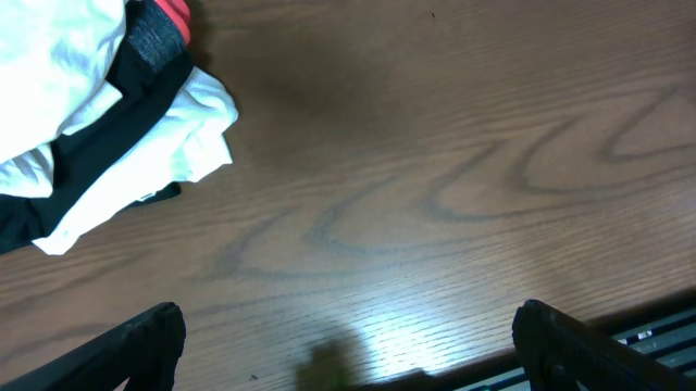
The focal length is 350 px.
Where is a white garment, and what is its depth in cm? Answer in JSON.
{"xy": [179, 152], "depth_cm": 30.9}
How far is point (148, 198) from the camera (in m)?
0.32
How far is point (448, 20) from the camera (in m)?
0.36
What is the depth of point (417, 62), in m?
0.36
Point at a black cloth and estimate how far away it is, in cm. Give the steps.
Pixel: (90, 150)
Edges: (4, 252), (150, 69)
Size in the image = sqrt((150 - 4)**2 + (252 - 69)**2) = 234 px
Physical size ~ 17.3 cm
Distance = focal length * physical size / size in the image = 350 * 17.3 / 234 = 25.9 cm
